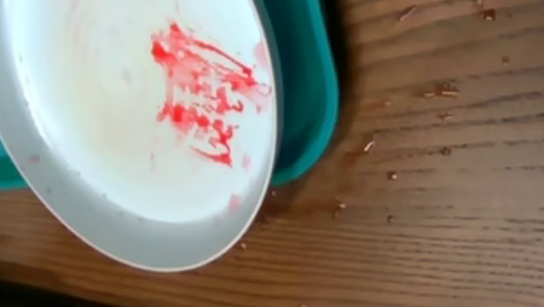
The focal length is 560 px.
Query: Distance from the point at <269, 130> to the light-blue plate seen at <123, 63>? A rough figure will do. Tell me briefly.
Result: roughly 0.09 meters
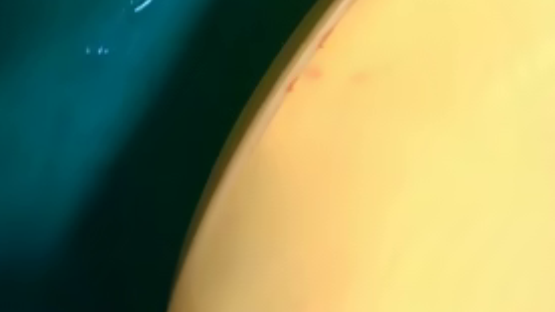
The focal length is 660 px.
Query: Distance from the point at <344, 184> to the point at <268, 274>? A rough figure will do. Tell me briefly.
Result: roughly 0.02 meters
